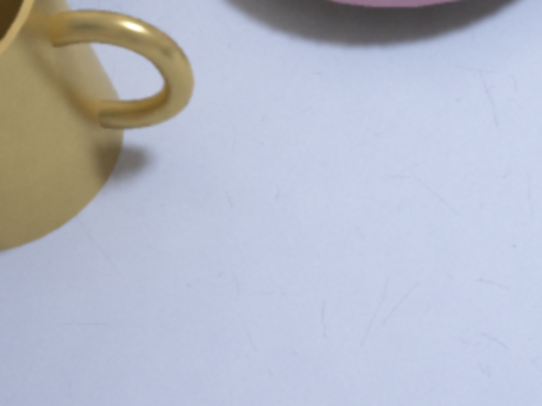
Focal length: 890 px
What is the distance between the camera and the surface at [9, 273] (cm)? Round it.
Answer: 31 centimetres
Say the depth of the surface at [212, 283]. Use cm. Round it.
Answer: 29 centimetres
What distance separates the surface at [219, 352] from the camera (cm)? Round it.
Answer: 28 centimetres
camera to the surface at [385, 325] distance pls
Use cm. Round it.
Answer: 28 centimetres
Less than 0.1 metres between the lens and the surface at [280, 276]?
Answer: no
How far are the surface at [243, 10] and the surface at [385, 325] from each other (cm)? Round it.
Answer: 14 centimetres
